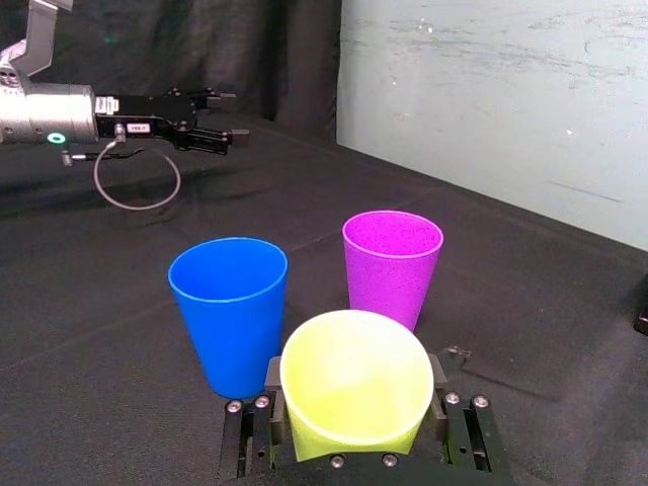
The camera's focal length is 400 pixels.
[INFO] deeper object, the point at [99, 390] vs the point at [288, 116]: The point at [288, 116]
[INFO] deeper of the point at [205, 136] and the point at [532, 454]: The point at [205, 136]
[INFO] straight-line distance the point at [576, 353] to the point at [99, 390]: 32cm
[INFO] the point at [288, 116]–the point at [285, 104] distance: 3cm
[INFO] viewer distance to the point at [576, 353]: 28cm
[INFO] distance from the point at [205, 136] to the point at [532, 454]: 38cm
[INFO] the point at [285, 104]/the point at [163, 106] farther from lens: The point at [285, 104]
